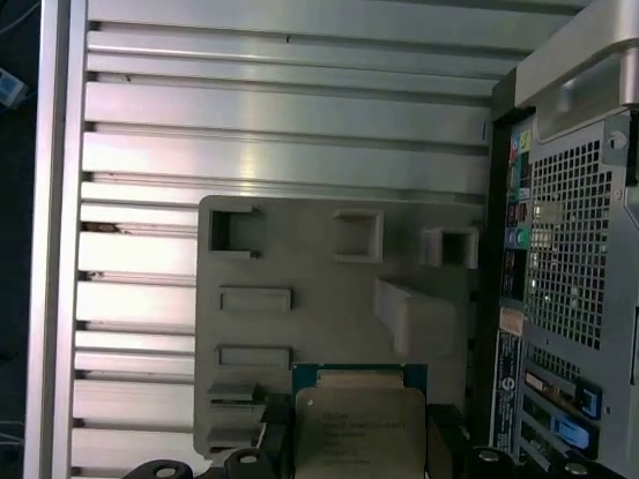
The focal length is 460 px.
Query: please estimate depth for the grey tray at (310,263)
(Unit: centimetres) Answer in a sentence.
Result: The grey tray at (310,263) is at a depth of 36.0 cm.
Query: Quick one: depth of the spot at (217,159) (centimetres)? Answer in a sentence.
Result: The depth of the spot at (217,159) is 36.5 cm.
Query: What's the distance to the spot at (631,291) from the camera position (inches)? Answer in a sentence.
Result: The spot at (631,291) lies at roughly 8.0 in from the camera.
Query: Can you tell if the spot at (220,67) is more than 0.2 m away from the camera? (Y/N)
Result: Y.
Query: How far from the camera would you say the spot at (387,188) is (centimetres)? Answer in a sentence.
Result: The camera is separated from the spot at (387,188) by 36.7 cm.
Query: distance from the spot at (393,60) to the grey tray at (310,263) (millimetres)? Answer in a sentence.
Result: Measured point to point, the spot at (393,60) and the grey tray at (310,263) are 176 mm apart.
